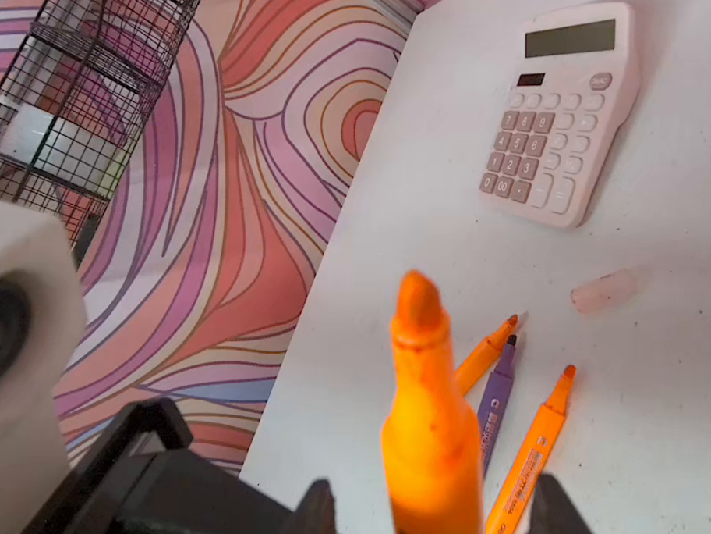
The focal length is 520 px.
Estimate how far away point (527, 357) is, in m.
0.343
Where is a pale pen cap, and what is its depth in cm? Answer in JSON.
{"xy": [607, 290], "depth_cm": 30.3}
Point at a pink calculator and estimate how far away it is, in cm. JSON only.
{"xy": [563, 112], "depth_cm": 37.8}
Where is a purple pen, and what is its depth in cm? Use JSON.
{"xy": [494, 403], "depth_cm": 33.6}
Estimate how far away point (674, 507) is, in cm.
23.8
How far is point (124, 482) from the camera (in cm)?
12.9
